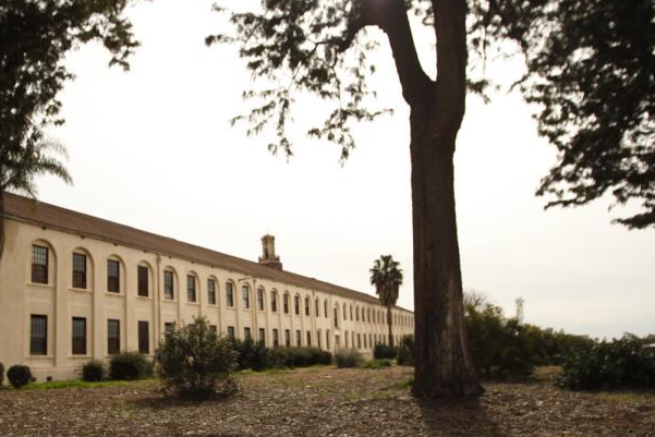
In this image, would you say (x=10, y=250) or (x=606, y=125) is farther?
(x=10, y=250)

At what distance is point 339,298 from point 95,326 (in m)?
46.2

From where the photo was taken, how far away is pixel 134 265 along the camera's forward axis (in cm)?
3516

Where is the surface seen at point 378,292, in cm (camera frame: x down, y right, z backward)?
(858, 535, -6988)

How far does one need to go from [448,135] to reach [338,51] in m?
3.87

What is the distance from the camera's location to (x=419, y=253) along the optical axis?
10938mm

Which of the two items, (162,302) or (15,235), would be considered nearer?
(15,235)

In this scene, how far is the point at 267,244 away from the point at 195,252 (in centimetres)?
1836

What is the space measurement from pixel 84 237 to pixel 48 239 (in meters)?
2.62

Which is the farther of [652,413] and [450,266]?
[450,266]

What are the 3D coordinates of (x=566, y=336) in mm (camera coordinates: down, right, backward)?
(3814, 7419, -20599)

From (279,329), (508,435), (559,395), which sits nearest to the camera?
(508,435)

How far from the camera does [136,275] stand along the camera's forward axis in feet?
116

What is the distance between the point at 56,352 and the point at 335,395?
71.7 ft

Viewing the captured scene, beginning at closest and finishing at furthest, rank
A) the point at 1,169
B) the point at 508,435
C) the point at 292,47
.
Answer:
the point at 508,435 → the point at 292,47 → the point at 1,169

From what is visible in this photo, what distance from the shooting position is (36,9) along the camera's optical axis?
13.9 meters

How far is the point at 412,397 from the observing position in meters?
10.1

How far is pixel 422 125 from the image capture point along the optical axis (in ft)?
37.6

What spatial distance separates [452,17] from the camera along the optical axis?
11.5m

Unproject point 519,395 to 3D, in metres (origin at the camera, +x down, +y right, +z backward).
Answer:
(2.95, 3.07, -10.49)

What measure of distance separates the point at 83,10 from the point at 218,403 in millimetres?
10209

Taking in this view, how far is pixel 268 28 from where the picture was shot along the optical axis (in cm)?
1328

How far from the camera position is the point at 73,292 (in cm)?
2972
